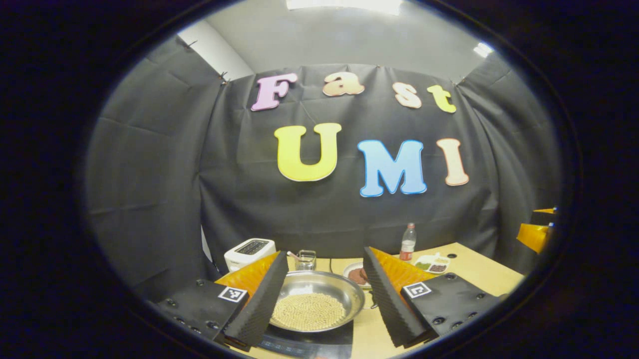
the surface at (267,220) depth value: 792 mm.
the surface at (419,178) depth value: 739 mm.
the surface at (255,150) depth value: 811 mm.
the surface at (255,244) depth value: 587 mm.
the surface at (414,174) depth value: 744 mm.
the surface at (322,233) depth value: 775 mm.
